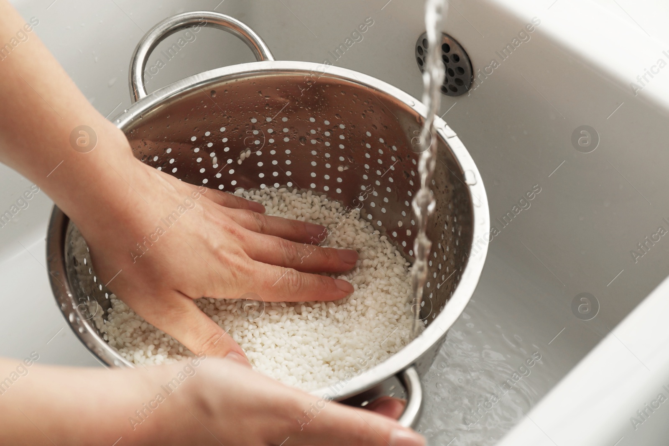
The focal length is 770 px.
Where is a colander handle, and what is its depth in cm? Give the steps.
Position in the image: (180, 25)
Opposite edges: (132, 57), (250, 28)
Span in the image = sqrt((250 - 132)^2 + (57 - 28)^2) = 122 px
Actual span ≈ 6.8 cm
Distance = focal length * actual span / span in the image = 770 * 6.8 / 122 = 42.9 cm
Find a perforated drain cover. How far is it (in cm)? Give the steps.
Position in the image: (450, 63)
Opposite edges: (422, 33), (469, 88)
Span in the image = sqrt((469 - 422)^2 + (88 - 33)^2) = 72 px
Actual span ≈ 4.5 cm
Distance = focal length * actual span / span in the image = 770 * 4.5 / 72 = 48.1 cm
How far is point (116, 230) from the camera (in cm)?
39.0
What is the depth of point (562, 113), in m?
0.448
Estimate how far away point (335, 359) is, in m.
0.440
